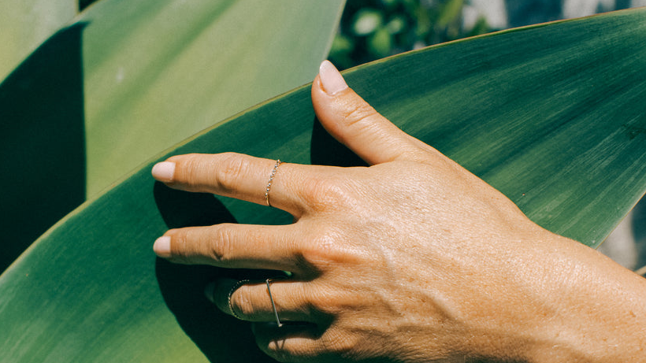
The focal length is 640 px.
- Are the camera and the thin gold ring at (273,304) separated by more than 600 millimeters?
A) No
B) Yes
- A
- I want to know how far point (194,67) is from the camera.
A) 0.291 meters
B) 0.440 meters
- A
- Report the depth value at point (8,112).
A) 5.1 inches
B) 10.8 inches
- B
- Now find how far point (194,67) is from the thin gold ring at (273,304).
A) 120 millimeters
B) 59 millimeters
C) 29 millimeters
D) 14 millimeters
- A
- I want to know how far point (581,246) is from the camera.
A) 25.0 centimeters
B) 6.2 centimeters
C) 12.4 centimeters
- A
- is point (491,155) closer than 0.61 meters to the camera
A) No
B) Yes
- B
